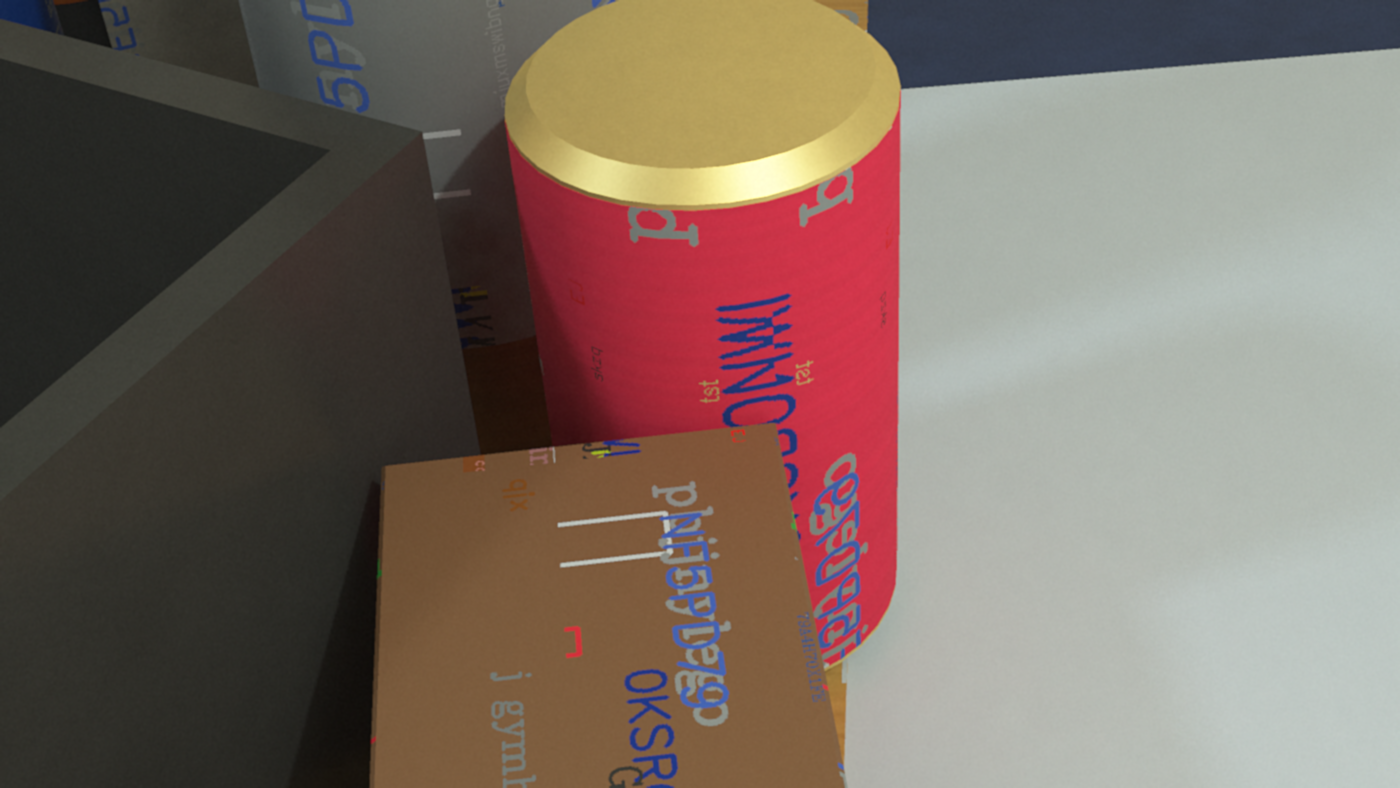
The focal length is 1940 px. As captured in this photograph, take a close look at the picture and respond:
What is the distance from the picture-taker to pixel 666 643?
0.953 feet

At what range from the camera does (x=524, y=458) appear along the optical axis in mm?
324

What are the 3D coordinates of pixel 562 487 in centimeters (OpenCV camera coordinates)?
(-2.3, 1.5, 31.8)

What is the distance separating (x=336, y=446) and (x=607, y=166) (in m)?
0.065

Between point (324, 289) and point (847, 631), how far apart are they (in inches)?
5.01

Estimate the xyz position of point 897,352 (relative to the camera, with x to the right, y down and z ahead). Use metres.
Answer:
(0.036, -0.008, 0.352)

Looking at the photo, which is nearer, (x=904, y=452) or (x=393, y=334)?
(x=393, y=334)

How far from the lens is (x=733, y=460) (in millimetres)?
321

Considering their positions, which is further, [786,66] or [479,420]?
[479,420]

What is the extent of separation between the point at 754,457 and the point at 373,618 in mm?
77

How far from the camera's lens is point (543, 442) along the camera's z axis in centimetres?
42.1

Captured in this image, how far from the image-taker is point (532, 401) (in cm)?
41.3

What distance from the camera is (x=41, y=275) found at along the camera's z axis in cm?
37.9

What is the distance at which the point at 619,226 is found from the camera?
0.305 m

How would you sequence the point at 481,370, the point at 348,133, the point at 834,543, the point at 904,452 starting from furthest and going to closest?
the point at 904,452 → the point at 481,370 → the point at 834,543 → the point at 348,133

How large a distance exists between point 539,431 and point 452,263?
49 millimetres

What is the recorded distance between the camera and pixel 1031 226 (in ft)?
1.616

